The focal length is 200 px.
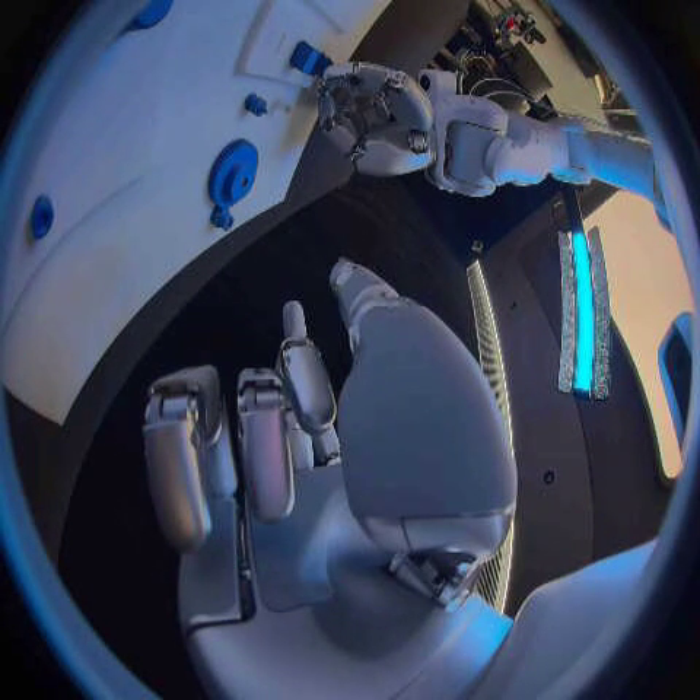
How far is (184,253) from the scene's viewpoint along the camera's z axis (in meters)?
0.157

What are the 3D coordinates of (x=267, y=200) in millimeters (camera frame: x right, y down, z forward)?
(-121, -186, 255)

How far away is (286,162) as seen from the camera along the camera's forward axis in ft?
0.744

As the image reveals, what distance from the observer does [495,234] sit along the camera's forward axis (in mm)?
2048

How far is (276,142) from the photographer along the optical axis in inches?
6.89

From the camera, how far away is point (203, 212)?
149 millimetres

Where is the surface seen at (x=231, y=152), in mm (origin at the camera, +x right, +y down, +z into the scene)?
(-102, -142, 122)

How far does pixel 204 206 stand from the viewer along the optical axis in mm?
146

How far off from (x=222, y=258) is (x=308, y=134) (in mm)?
199

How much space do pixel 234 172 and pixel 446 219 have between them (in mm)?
2771

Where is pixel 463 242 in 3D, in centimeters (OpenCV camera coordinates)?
(158.2, -116.0, 220.9)

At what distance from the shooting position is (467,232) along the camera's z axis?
2148 mm

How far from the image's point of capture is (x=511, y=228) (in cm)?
193.3

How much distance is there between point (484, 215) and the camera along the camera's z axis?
199.7 centimetres
